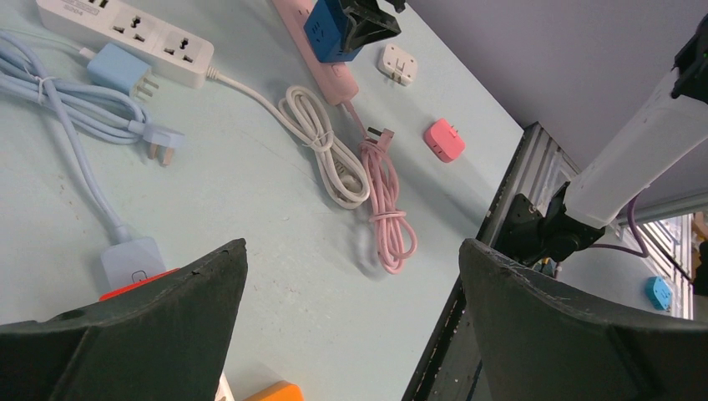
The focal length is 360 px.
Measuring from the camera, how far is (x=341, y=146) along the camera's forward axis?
0.461 metres

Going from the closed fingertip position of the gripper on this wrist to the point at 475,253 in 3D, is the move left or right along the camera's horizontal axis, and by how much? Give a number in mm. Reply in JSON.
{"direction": "right", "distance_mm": 44}

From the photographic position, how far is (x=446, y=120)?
0.599m

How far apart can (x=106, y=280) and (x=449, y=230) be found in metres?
0.435

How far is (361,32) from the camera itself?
0.424 m

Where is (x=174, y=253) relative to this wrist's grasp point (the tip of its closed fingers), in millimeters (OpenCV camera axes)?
(-181, 34, 208)

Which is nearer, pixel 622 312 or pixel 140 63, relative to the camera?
pixel 622 312

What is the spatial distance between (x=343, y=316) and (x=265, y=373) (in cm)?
10.5

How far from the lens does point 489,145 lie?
665 mm

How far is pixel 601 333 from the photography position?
63 millimetres

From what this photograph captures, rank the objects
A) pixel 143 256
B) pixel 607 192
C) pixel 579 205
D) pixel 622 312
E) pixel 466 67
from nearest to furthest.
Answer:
pixel 622 312
pixel 143 256
pixel 607 192
pixel 579 205
pixel 466 67

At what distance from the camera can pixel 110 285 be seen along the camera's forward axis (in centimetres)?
30.3

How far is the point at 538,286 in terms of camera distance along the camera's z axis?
92 millimetres

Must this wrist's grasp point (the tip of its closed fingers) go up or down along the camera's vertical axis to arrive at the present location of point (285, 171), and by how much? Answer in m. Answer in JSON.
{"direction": "up", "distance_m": 0.055}

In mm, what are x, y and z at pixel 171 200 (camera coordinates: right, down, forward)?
(-193, -1, 372)

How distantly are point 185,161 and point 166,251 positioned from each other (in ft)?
0.330

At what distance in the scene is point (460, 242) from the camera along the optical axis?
553 millimetres

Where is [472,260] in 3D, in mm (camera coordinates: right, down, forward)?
(42, 22, 132)

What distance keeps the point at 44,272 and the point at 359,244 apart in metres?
0.315

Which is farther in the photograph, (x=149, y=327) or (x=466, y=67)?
(x=466, y=67)

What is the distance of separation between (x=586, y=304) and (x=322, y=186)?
401 millimetres

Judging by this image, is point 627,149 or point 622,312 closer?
point 622,312

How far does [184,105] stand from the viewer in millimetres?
410

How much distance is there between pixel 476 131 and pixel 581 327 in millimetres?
635

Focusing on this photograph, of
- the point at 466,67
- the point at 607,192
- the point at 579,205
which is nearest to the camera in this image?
the point at 607,192

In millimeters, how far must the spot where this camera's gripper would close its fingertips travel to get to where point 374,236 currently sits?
332

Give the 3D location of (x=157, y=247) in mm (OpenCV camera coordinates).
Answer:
(-184, 43, 329)
